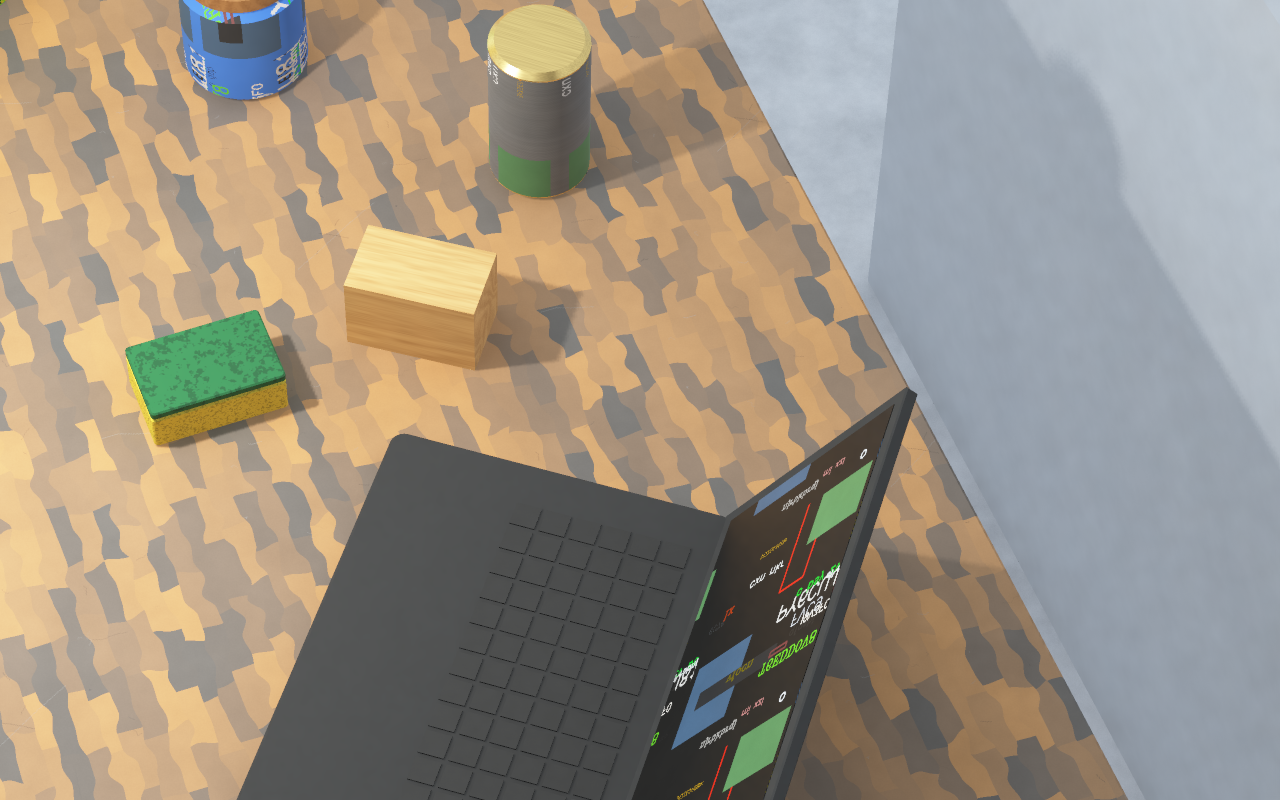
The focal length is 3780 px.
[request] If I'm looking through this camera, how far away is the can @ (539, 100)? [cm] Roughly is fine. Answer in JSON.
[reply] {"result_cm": 239}
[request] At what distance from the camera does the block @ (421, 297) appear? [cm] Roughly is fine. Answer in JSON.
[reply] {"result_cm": 235}
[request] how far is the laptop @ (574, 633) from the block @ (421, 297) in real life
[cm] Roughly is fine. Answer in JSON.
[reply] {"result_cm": 24}
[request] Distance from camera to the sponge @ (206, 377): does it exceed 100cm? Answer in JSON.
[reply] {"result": true}
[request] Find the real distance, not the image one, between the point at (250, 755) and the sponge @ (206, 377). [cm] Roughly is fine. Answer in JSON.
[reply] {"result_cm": 26}
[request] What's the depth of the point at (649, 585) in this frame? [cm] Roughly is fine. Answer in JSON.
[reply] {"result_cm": 228}
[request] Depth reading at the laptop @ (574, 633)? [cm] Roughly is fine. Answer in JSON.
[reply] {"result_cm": 225}
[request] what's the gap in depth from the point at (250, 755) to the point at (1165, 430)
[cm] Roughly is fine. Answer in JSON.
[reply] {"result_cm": 61}
